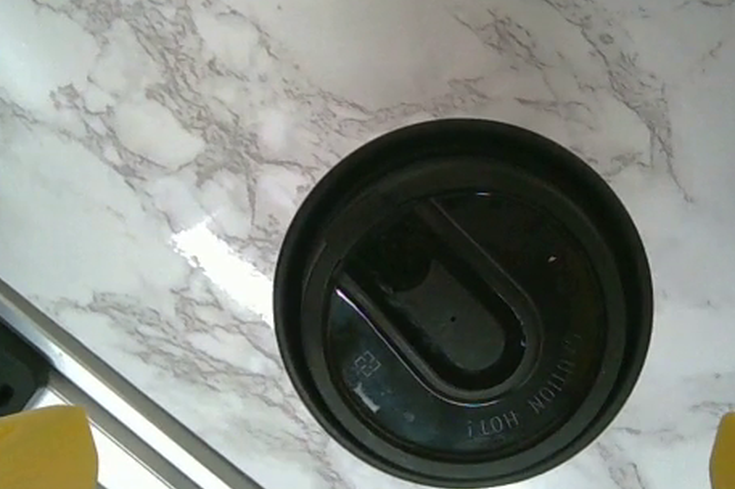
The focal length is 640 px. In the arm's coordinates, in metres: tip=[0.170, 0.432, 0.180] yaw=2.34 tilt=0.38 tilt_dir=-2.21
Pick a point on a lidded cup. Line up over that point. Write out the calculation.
Lidded cup: pixel (462, 301)
Spot straight below the gripper: (418, 353)
Gap right in the image: about 0.010 m
Gap up in the image: about 0.011 m
Image right, in the arm's axes = (cos(yaw), sin(yaw)) = (cos(2.34), sin(2.34)) = (-0.696, 0.718)
Image up, in the arm's axes = (-sin(yaw), cos(yaw)) = (-0.718, -0.696)
Move = gap right * image right + gap up * image up = 0.010 * (-0.696, 0.718) + 0.011 * (-0.718, -0.696) = (-0.015, 0.000) m
Target = tip + move = (0.170, 0.432) + (-0.015, 0.000) = (0.155, 0.432) m
Length of the move = sqrt((-0.015)^2 + 0.000^2) = 0.015 m
Lined up before the move (within 0.02 m)? 0.015 < 0.02, so yes
